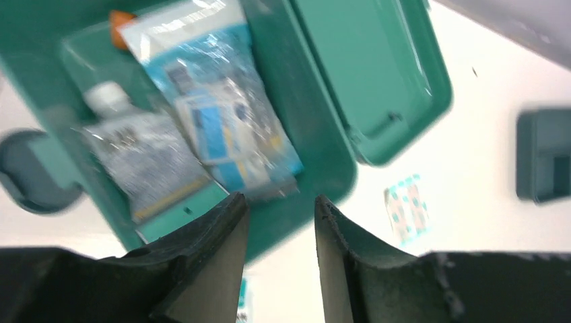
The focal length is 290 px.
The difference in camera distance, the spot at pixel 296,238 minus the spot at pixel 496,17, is -9.4cm.
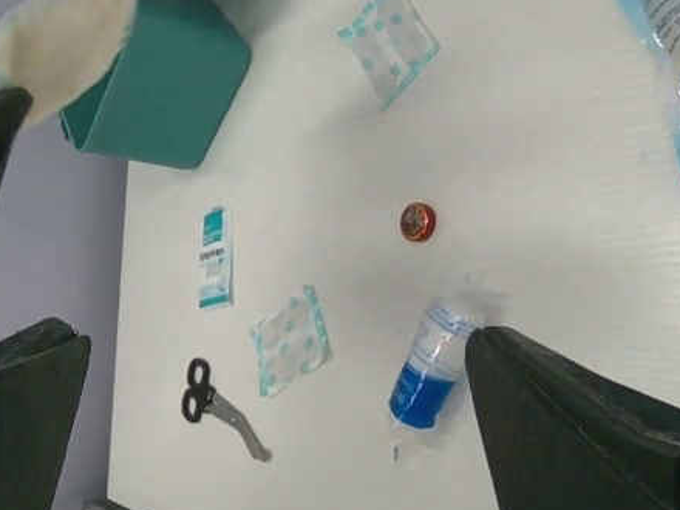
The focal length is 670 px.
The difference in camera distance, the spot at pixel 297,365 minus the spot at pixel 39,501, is 41.3cm.
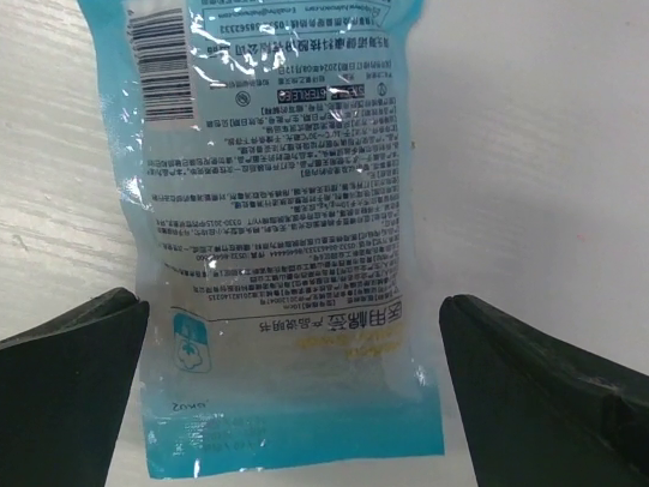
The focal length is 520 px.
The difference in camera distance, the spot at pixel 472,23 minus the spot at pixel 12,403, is 6.5cm.
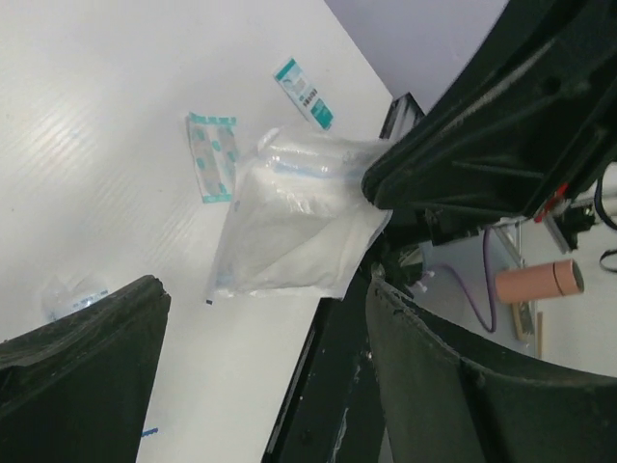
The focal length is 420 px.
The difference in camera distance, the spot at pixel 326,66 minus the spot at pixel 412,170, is 41.2cm.
